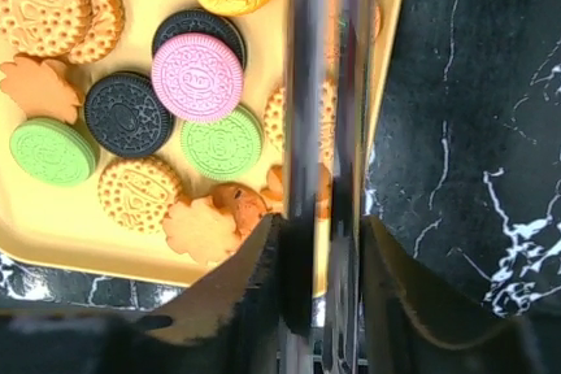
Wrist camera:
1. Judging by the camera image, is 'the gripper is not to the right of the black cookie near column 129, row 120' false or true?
False
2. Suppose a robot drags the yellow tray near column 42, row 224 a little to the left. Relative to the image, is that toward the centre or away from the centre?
Away from the centre
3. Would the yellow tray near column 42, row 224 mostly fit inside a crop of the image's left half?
Yes
